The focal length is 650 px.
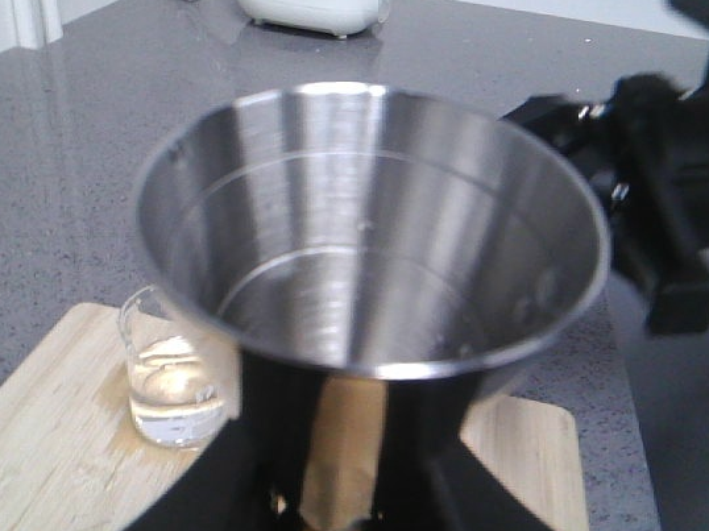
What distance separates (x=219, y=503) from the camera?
0.08 metres

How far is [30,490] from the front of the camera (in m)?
0.27

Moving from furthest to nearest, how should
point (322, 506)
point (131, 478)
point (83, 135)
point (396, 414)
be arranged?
point (83, 135) → point (131, 478) → point (322, 506) → point (396, 414)

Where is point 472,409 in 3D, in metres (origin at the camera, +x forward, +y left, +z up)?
(0.066, -0.012, -0.014)

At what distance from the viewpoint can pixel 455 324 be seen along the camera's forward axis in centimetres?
10.7

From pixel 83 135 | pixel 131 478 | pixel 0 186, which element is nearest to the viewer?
pixel 131 478

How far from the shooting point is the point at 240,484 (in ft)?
0.27

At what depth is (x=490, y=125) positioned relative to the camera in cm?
8.8

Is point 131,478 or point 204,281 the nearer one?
point 204,281

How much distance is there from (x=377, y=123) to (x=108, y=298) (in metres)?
0.35

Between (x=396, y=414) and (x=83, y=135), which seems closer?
(x=396, y=414)

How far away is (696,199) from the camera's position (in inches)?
10.01

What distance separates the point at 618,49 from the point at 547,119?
0.85 m

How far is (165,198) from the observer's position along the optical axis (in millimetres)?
78

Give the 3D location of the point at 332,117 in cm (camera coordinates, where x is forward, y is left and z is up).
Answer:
(9.4, 0.3, 2.2)

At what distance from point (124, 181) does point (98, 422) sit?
0.27m

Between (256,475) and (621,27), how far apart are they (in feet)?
4.06

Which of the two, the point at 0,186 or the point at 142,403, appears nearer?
the point at 142,403

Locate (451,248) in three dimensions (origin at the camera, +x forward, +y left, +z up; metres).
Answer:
(0.104, -0.015, 0.003)

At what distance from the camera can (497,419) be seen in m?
0.34

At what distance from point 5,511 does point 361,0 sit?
30.21 inches

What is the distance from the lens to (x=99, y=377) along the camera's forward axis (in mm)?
326

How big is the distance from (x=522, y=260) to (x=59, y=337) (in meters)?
0.32
